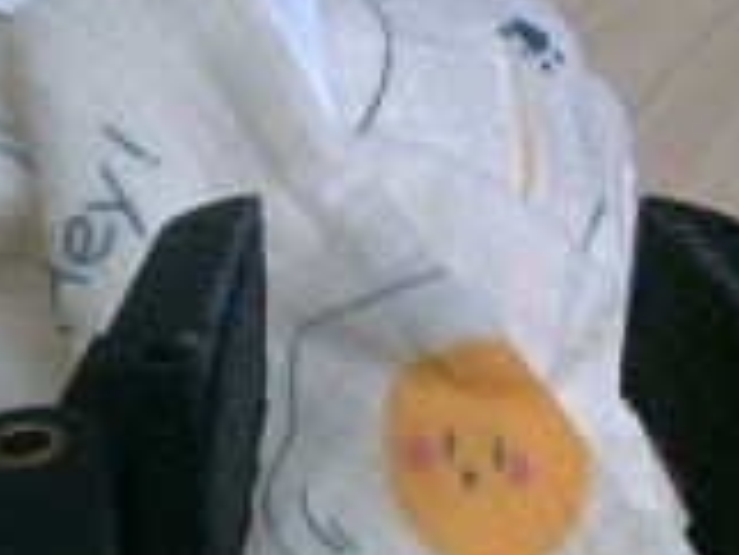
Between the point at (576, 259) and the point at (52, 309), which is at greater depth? point at (576, 259)
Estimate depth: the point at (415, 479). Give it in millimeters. 146
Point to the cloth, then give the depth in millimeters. (401, 236), 153 mm
